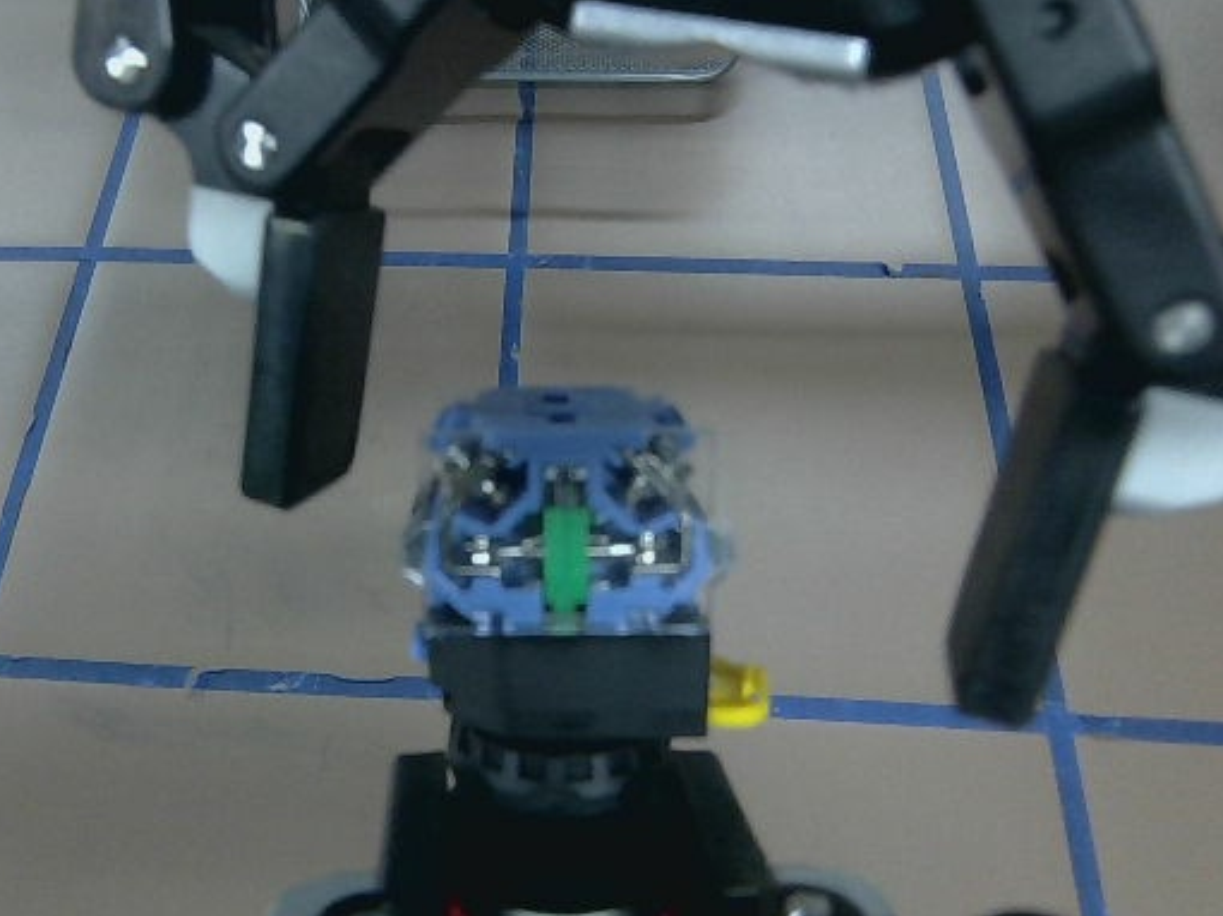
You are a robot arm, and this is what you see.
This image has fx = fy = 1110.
Give me the depth of the bluish contact block. I need it in m.
About 0.124 meters
I'd like to know the width of the bluish contact block. I need it in m.
About 0.033 meters
